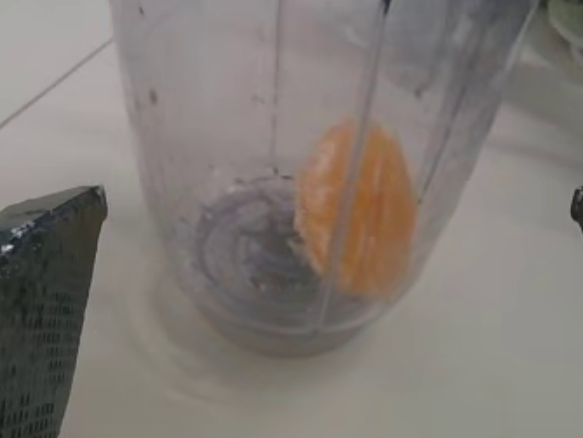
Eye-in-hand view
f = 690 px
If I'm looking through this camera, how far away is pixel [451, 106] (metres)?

about 0.18 m

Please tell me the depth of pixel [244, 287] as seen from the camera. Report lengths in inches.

about 9 in

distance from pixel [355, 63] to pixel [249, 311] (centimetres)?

about 10 cm

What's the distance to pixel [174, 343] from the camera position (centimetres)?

about 26 cm

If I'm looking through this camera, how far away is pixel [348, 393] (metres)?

about 0.25 m

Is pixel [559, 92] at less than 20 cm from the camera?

no

